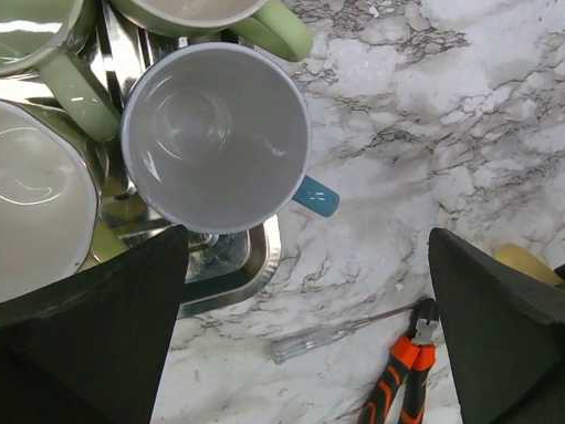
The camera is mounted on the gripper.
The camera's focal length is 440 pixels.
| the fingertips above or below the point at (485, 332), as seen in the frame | Above |
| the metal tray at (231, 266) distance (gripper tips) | 17.4 cm |
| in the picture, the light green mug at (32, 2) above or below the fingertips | Above |
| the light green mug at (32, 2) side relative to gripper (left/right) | Left |
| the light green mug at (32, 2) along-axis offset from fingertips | 14.1 cm |
